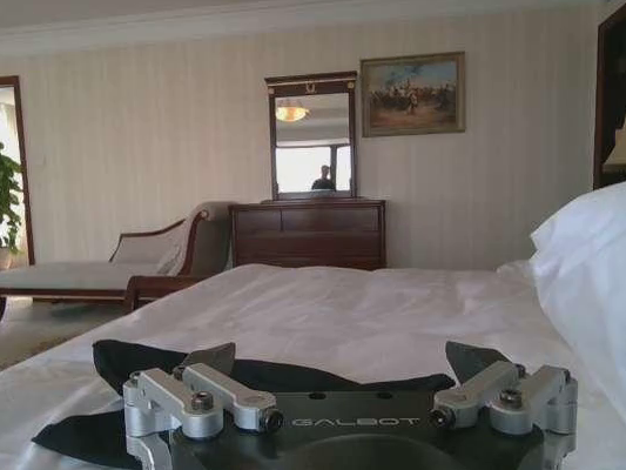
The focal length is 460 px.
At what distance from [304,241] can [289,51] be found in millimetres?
1600

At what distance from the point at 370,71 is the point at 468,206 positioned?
132.1 cm

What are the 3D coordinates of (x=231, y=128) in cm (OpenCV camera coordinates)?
(-68.3, -89.5, 393.5)

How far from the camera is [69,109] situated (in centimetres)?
417.3

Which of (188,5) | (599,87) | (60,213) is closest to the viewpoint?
(599,87)

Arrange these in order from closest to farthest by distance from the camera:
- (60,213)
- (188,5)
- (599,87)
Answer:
(599,87) → (188,5) → (60,213)

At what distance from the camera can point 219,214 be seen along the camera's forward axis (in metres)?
3.38

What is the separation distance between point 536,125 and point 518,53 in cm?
55.7

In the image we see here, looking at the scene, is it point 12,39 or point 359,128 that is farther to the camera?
point 12,39

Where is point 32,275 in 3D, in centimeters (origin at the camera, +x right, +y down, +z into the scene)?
(-216.4, 31.4, 355.9)

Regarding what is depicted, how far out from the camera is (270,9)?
12.461 feet

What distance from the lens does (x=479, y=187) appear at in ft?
11.92

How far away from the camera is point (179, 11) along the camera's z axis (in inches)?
152.60

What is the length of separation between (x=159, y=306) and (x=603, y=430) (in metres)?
1.00

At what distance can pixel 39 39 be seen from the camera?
4166 mm

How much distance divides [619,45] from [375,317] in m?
3.31

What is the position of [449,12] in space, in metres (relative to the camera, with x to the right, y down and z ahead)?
(1.046, -1.708, 3.569)

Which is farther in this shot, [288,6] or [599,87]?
[288,6]

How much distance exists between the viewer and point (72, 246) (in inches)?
168.22

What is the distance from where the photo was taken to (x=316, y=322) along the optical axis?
3.456 ft

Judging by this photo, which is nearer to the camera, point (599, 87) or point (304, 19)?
point (599, 87)

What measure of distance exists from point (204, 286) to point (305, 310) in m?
0.47

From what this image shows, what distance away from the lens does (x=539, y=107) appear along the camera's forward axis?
11.522 feet
